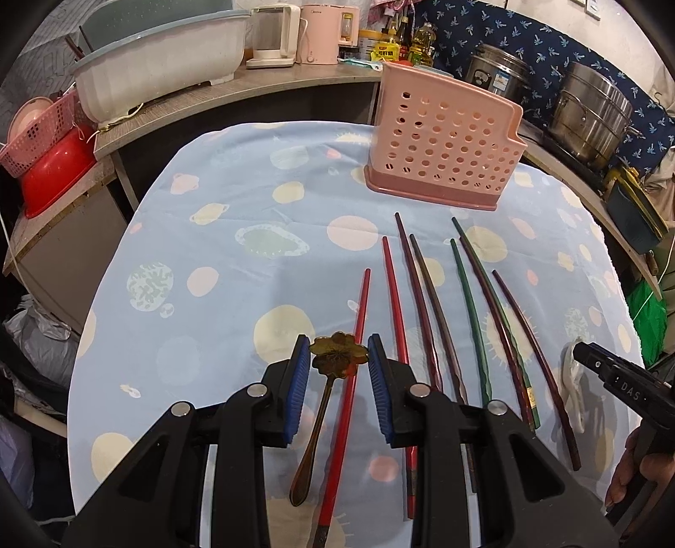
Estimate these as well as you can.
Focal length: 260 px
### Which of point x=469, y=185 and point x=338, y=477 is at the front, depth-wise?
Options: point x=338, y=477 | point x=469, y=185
point x=338, y=477

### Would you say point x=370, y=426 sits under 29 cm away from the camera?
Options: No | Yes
Yes

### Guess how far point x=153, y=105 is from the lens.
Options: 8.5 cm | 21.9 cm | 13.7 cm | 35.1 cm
35.1 cm

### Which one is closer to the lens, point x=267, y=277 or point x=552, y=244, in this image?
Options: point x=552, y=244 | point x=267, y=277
point x=267, y=277

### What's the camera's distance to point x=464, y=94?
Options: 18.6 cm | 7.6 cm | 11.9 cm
18.6 cm

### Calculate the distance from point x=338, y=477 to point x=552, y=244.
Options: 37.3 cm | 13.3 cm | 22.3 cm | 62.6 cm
37.3 cm

